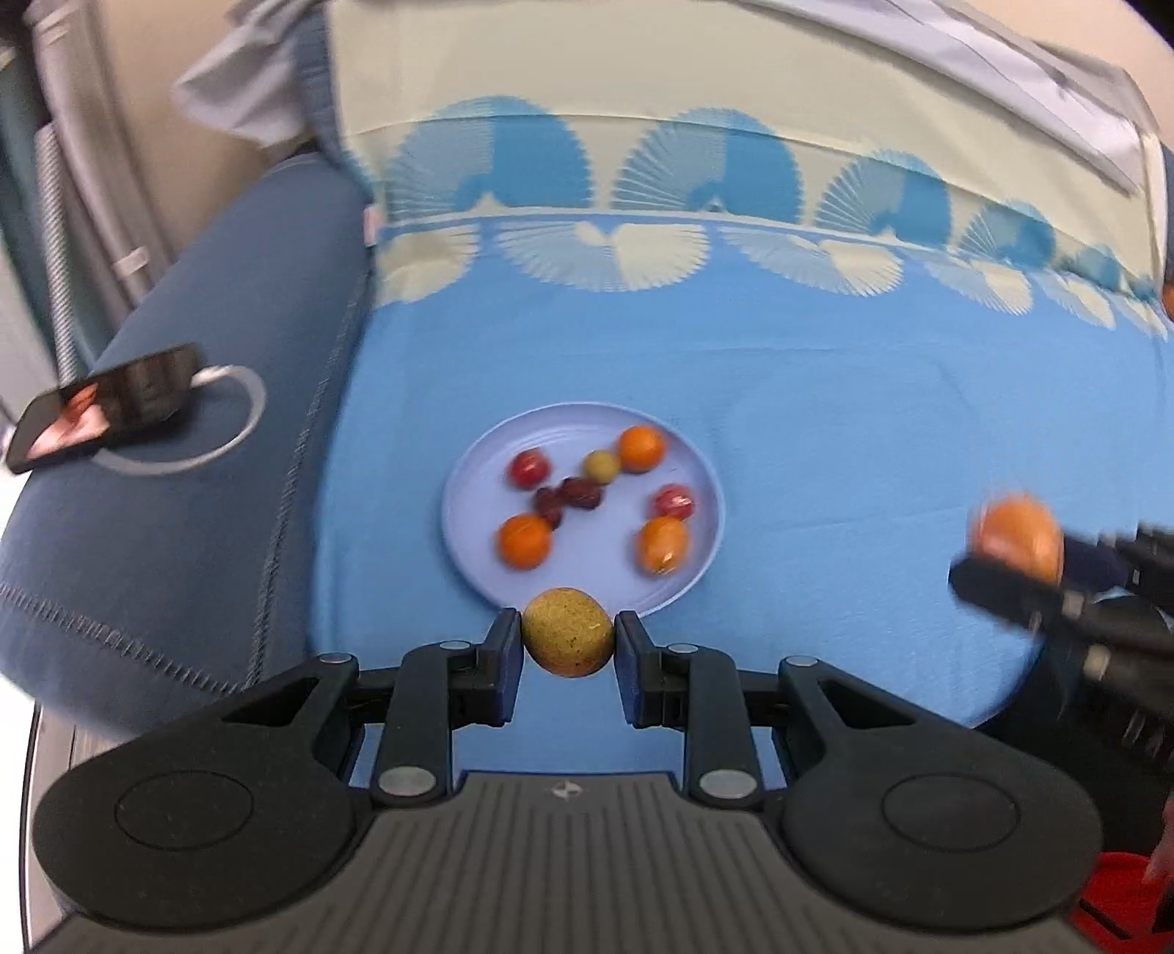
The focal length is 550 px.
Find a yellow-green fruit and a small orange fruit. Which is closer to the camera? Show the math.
Yellow-green fruit: pixel (569, 637), depth ~ 13.9 cm
Small orange fruit: pixel (523, 538), depth ~ 36.3 cm
Compare the depths: 13.9 < 36.3
Closer to the camera: yellow-green fruit
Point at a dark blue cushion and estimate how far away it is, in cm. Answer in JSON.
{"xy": [148, 597], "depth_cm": 22.0}
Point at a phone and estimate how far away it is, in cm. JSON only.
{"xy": [108, 409], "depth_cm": 24.9}
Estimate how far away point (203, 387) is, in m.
0.294
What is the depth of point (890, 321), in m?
0.564
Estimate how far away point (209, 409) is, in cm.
29.1
